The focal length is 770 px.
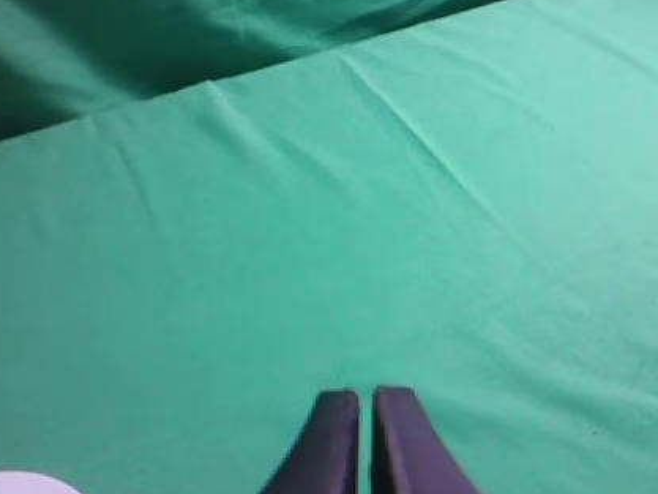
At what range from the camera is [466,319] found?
1.584 ft

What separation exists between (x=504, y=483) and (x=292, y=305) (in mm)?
177

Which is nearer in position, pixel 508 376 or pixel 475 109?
pixel 508 376

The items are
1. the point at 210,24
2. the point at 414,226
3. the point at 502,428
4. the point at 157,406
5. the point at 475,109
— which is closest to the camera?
the point at 502,428

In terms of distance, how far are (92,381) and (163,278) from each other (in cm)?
9.0

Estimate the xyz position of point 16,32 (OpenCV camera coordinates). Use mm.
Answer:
(-260, -179, 660)

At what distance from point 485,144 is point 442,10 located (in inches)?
10.39

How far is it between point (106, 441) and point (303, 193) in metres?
0.237

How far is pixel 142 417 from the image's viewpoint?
45.2 cm

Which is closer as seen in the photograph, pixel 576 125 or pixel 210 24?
pixel 576 125

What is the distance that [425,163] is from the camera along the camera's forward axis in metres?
0.608

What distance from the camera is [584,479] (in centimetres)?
39.7

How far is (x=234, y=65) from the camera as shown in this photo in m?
0.764

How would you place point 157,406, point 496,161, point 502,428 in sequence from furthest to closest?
point 496,161 → point 157,406 → point 502,428

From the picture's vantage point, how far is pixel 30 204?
61.3 centimetres

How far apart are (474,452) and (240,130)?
0.362 metres

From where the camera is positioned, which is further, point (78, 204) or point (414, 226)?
point (78, 204)

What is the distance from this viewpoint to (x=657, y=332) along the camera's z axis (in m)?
0.462

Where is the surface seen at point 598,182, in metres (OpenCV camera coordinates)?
(0.200, -0.048, 0.571)

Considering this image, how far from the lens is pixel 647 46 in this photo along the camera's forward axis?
0.712 m

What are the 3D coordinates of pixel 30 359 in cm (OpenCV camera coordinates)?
(-18.6, 7.0, 49.4)

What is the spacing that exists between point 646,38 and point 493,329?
0.400 m

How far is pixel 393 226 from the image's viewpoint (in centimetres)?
55.6
